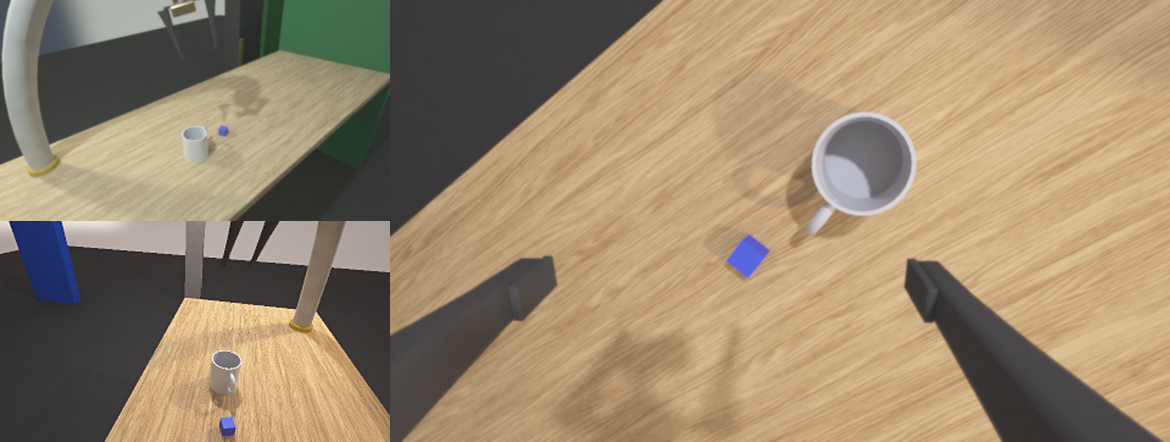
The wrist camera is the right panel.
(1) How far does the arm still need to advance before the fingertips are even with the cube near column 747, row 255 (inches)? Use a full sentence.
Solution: Only counting the approach direction, the cube near column 747, row 255 is forward of the fingertip plane by 11.5 in.
